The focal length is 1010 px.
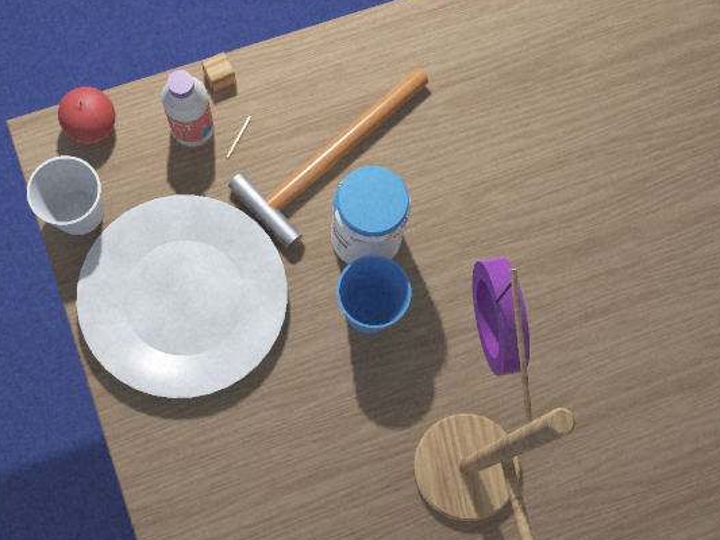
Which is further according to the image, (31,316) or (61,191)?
(31,316)

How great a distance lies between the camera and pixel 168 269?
1252 mm

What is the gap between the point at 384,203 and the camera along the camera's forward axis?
3.743 feet

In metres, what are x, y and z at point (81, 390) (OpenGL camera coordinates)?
(-0.527, -0.229, -1.911)

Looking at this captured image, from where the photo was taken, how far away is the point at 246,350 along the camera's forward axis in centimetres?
122.1

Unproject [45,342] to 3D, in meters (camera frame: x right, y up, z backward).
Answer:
(-0.602, -0.138, -1.932)

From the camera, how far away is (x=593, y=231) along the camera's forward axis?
129.9 cm

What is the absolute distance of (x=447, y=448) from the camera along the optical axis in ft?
3.945

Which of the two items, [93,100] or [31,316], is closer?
[93,100]

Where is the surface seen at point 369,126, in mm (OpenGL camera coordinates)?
(12, 184, -1296)

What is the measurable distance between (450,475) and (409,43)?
1.871 feet

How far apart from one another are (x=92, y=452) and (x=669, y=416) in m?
1.100

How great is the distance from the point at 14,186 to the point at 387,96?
100.8cm

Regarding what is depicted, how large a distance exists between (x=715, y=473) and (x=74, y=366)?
120.0cm

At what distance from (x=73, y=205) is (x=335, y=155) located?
0.334m

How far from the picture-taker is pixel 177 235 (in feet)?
4.142

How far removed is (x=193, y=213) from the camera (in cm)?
126.2

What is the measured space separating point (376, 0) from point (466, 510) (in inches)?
51.16

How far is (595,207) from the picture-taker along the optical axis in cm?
130.7

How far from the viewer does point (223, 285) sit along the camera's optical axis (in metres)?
1.251
